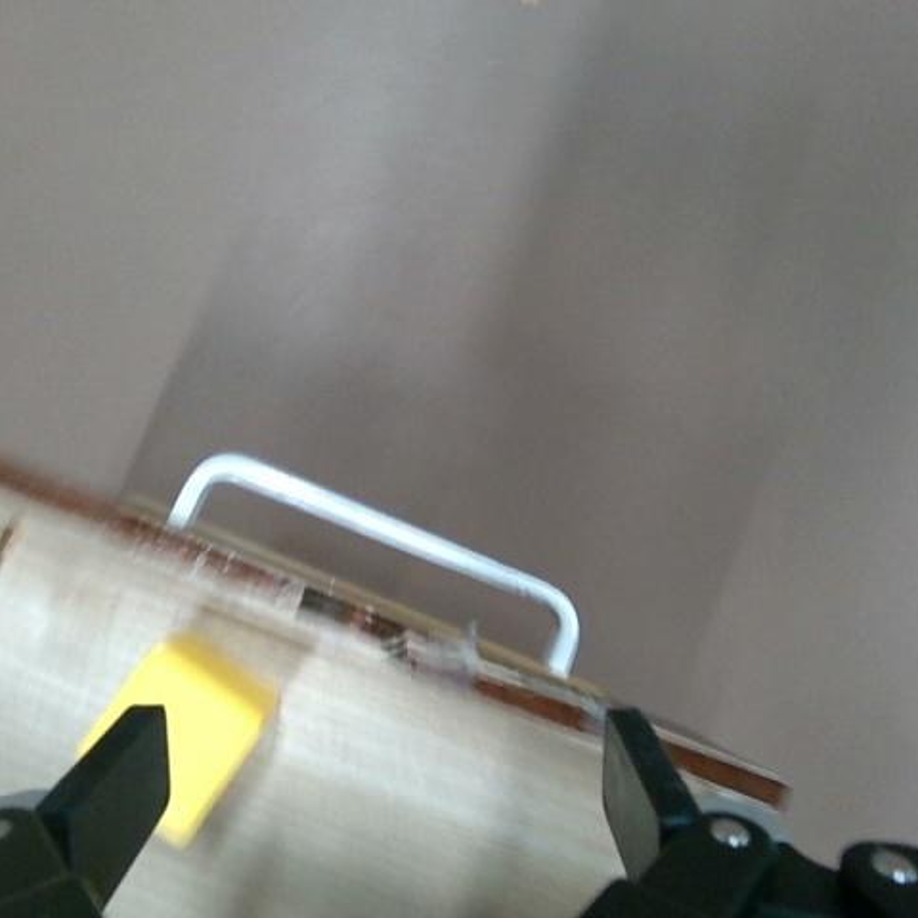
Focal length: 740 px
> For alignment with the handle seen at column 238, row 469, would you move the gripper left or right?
Left
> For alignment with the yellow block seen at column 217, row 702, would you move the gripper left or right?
Left
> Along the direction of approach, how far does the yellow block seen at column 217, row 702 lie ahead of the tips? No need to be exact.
About 10 centimeters
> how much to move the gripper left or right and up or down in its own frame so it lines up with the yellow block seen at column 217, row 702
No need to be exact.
7 centimeters left, then 3 centimeters down
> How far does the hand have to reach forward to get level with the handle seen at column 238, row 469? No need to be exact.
About 17 centimeters
